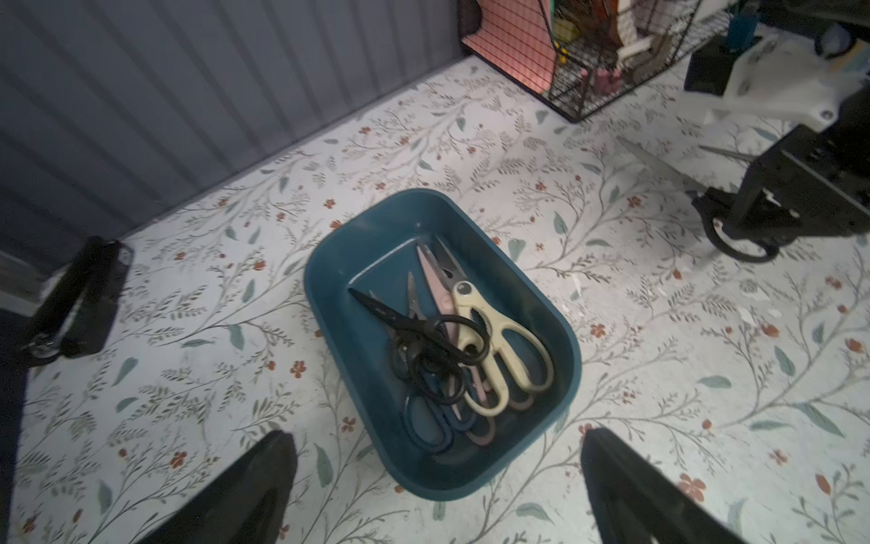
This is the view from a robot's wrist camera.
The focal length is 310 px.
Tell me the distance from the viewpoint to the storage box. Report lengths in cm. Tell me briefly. The distance from the camera to the storage box is 31.8 centimeters.
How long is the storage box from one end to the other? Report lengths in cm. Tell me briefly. The actual length of the storage box is close to 24.5 centimeters.
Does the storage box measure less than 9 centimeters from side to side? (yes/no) no
